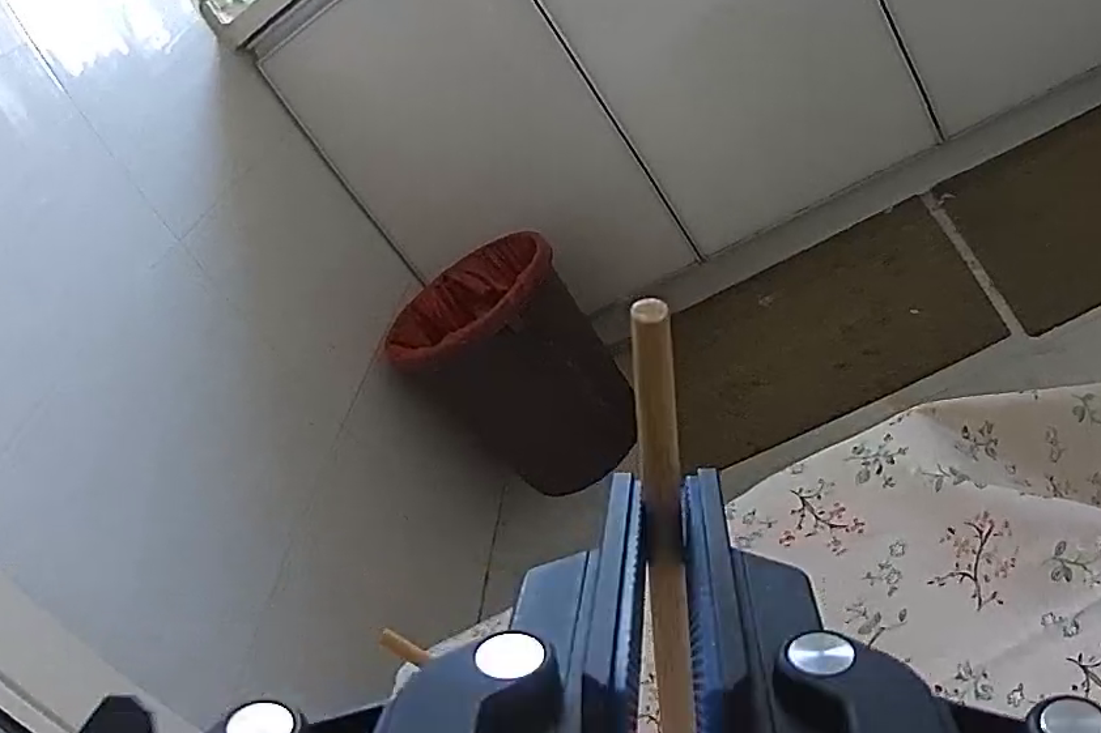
Is the dark red-rimmed bin at (x=494, y=337) a place that the cloth at (x=952, y=537) reaches by moving closer to the camera or farther from the camera?
Options: closer | farther

farther

Consider the dark red-rimmed bin at (x=494, y=337). Is the cloth at (x=952, y=537) to its right or its left in the image?
Options: left | right

right

When the cloth at (x=952, y=537) is moved to the dark red-rimmed bin at (x=494, y=337), is the motion up or down in the image?
Options: up | down

up

Check this for me: is the dark red-rimmed bin at (x=494, y=337) narrower than 4.5 inches?
Options: Yes | No

No

